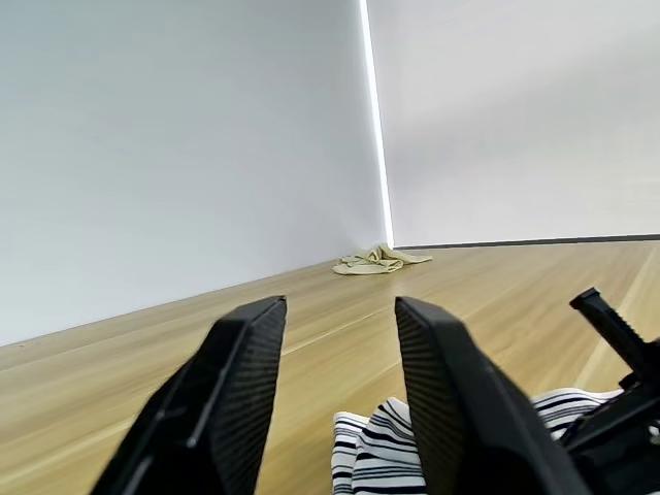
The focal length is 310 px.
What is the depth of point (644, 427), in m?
0.121
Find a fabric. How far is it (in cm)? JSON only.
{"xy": [374, 453], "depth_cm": 18.5}
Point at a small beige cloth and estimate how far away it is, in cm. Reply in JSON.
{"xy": [378, 260], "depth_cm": 76.5}
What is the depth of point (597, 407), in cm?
13.7
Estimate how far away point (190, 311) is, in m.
0.593
